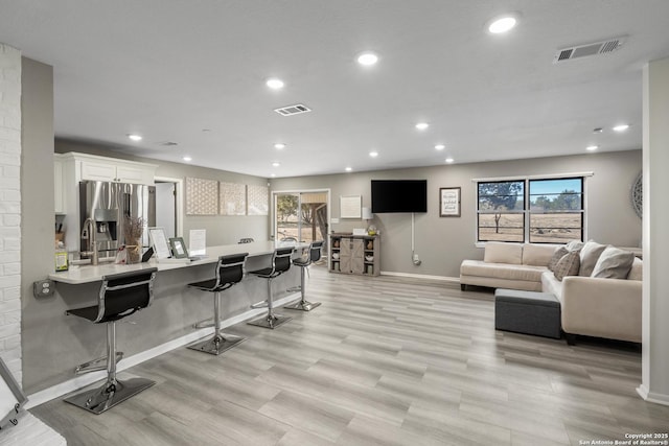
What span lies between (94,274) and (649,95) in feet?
15.0

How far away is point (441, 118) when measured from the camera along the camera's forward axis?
12.7ft

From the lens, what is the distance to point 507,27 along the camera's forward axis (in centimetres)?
200

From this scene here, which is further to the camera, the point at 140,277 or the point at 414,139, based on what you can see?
the point at 414,139

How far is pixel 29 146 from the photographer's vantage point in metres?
2.34

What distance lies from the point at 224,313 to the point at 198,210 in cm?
391

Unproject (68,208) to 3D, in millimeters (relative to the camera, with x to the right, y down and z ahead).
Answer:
(-3872, -213, 4621)

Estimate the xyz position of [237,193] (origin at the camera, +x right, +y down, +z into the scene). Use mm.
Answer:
(-2541, -769, 8344)

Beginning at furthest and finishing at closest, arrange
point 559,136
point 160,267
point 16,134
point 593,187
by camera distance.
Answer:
point 593,187 > point 559,136 > point 160,267 > point 16,134

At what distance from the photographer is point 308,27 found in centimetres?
201

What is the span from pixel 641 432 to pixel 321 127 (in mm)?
4070

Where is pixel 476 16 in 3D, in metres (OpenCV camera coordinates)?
(0.84, -1.23, 1.89)

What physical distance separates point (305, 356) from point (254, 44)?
2788 millimetres

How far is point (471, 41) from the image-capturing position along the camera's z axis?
7.11ft

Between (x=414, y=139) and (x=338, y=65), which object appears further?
(x=414, y=139)

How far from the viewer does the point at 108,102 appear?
3.32 meters

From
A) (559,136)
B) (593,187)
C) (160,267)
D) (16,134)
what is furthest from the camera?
(593,187)

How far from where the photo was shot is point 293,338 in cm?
366

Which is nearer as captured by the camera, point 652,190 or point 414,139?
point 652,190

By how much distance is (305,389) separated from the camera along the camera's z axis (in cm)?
260

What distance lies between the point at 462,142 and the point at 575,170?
273 cm

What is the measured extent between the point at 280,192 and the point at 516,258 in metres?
6.23

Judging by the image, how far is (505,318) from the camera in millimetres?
3889
